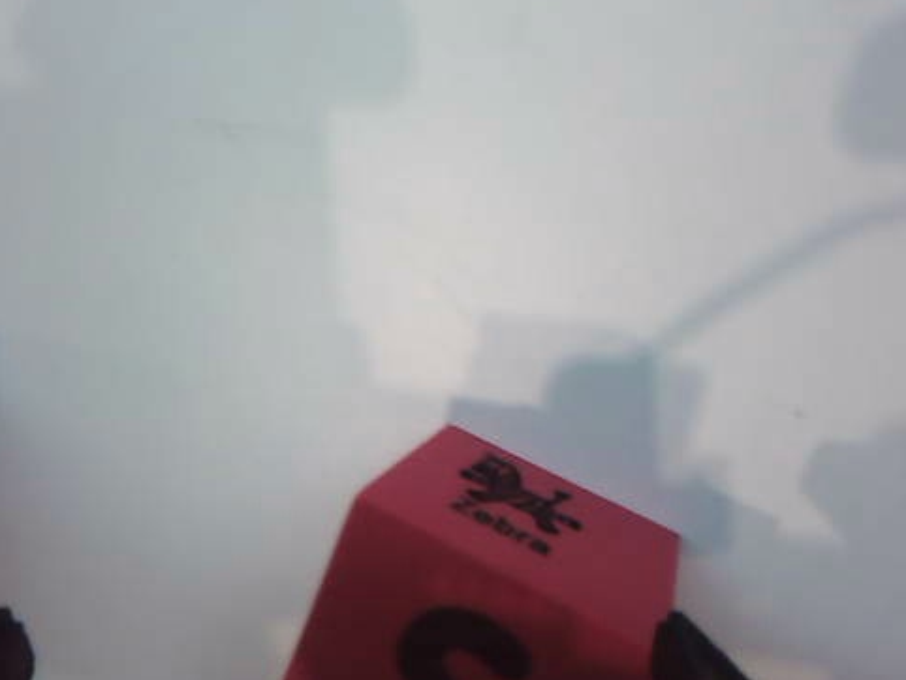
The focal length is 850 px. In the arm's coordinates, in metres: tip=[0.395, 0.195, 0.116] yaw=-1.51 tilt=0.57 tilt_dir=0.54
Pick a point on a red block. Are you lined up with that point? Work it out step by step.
Red block: pixel (493, 600)
Where the gripper would land: (426, 551)
Offset right in the image ≈ 0.011 m
Offset up in the image ≈ -0.006 m
Image right, in the arm's axes = (cos(yaw), sin(yaw)) = (cos(-1.51), sin(-1.51)) = (0.061, -0.998)
Image up, in the arm's axes = (-sin(yaw), cos(yaw)) = (0.998, 0.061)
Move = offset right × image right + offset up × image up = 0.011 × (0.061, -0.998) + (-0.006) × (0.998, 0.061) = (-0.005, -0.011) m
Target = tip + move = (0.395, 0.195) + (-0.005, -0.011) = (0.390, 0.184) m
Distance to move = √((-0.005)² + (-0.011)²) = 0.012 m
Lined up (within 0.02 m)? 0.012 < 0.02, so yes
